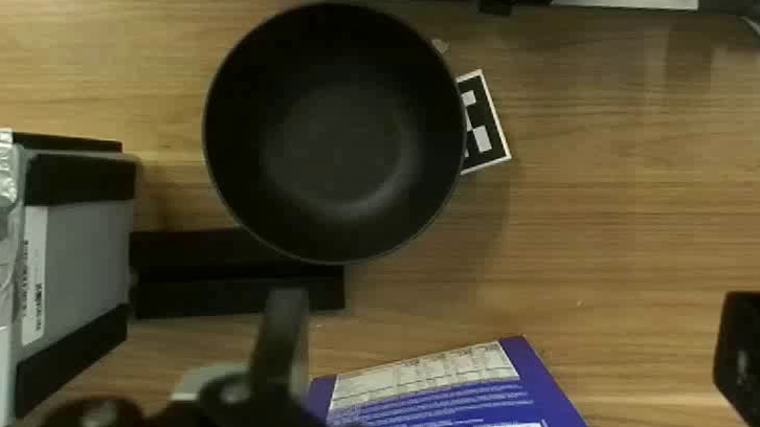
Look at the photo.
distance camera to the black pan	560 millimeters
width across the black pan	172 millimeters
